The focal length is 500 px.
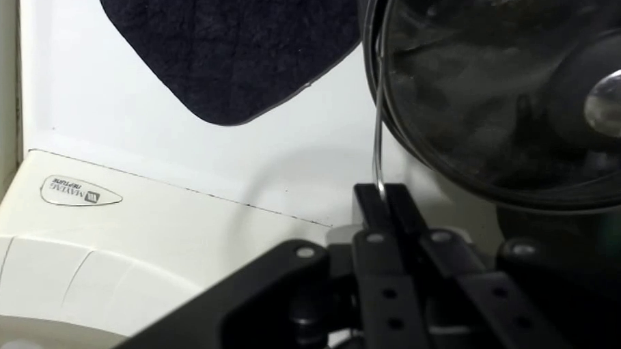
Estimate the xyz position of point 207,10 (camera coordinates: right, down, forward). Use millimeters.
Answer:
(-71, -112, 337)

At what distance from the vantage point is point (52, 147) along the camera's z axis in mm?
425

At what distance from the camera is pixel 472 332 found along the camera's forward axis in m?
0.097

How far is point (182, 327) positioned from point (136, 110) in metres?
0.336

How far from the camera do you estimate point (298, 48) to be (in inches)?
13.96

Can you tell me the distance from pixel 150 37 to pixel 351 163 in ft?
0.619

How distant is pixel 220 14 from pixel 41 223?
0.222 meters

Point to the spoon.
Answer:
[378, 143]

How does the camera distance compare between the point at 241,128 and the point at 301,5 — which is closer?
the point at 301,5

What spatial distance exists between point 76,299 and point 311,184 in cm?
22.7

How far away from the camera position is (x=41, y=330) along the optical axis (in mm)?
665

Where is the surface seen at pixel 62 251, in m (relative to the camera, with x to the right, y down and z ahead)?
(-0.199, 0.062, 0.398)

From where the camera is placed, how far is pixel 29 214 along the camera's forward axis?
0.396 m

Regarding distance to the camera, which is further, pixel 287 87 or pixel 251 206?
pixel 251 206

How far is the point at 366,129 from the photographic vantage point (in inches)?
15.94

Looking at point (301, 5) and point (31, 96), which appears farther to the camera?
point (31, 96)

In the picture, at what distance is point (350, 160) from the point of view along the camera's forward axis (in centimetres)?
42.5

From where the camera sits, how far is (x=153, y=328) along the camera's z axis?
94 mm
